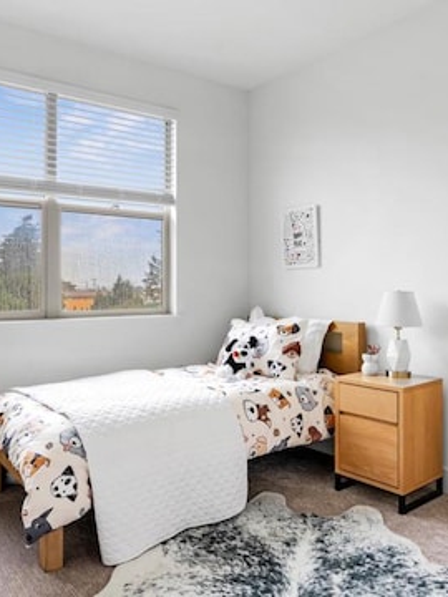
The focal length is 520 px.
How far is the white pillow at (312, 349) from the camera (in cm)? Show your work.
Endpoints: (318, 318), (304, 373)
Physical size ~ 35.3 cm
Size in pixels = sqrt((318 - 304)**2 + (373 - 318)**2) = 57 px
Distance = focal length * physical size / size in pixels = 520 * 35.3 / 57 = 322.0 cm
